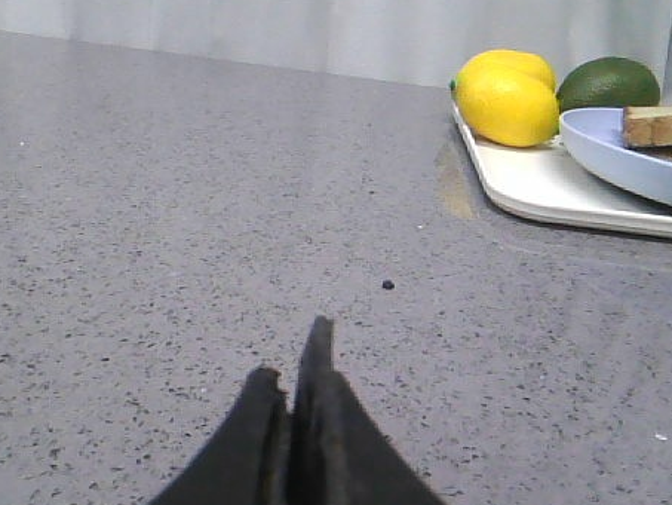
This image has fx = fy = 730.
The spot at (52, 309) or the spot at (319, 413), which one's closer?
(A) the spot at (52, 309) (B) the spot at (319, 413)
Answer:
B
Who's farther from the camera here, the spot at (579, 171) or the spot at (617, 438)?
(A) the spot at (617, 438) (B) the spot at (579, 171)
Answer:
B
the depth at the spot at (459, 235)?
(A) 22.4 cm (B) 12.6 cm (C) 40.0 cm
Answer:
C
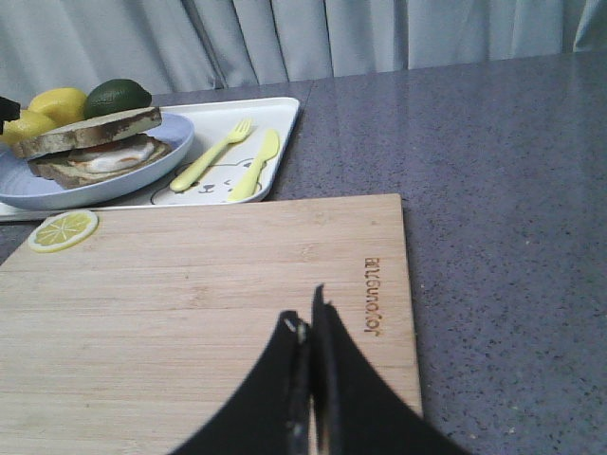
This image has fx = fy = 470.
The spot at (331, 336) or the spot at (229, 92), which one's closer?
(A) the spot at (229, 92) (B) the spot at (331, 336)
Answer:
B
Who's farther from the camera here, the spot at (510, 151) or the spot at (24, 283)?
(A) the spot at (24, 283) (B) the spot at (510, 151)
Answer:
B
the depth at the spot at (280, 230)?
(A) 25.4 cm (B) 17.3 cm (C) 37.4 cm (D) 54.9 cm
Answer:
C
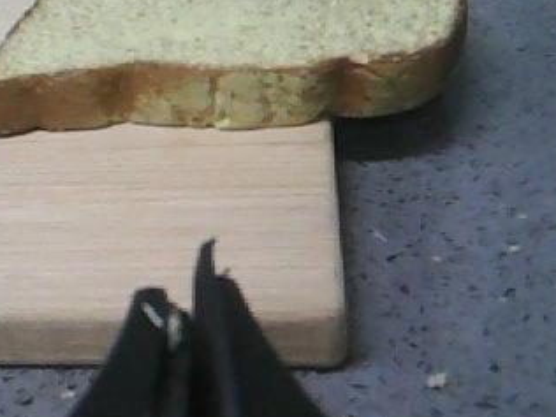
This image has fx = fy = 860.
The spot at (511, 21) or the spot at (319, 349), which one's closer?
(A) the spot at (511, 21) (B) the spot at (319, 349)
Answer:
B
the depth at the spot at (433, 243)?
(A) 23.0 cm (B) 7.0 cm (C) 12.7 cm (D) 3.9 cm
Answer:
A
